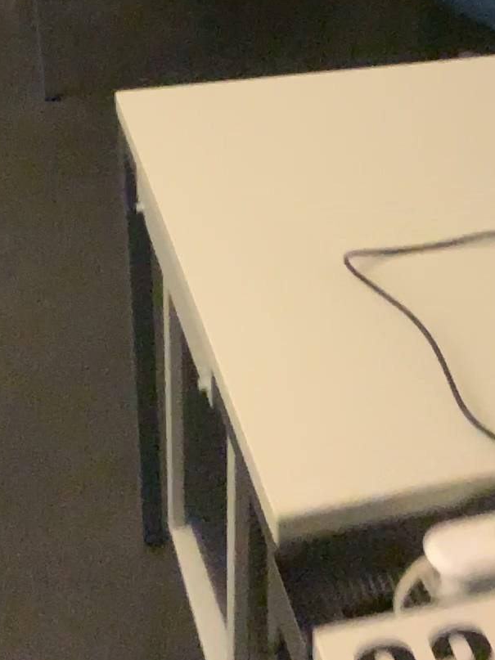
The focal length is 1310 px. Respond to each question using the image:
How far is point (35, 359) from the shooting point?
2418 millimetres

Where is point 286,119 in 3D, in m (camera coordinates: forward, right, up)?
(1.58, 0.05, 0.25)

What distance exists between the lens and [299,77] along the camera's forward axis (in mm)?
1701

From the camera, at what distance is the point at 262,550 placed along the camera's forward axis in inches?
41.8

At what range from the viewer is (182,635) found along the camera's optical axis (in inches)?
71.6

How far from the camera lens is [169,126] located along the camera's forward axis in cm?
156

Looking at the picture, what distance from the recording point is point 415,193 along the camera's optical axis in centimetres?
142

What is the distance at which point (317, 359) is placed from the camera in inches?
46.2

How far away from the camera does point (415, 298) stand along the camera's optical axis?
4.12ft

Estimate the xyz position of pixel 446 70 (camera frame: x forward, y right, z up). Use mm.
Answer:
(1688, 260, 338)

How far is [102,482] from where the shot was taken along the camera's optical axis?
7.07 ft

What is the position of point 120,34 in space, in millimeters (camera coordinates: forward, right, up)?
(3695, -362, 836)
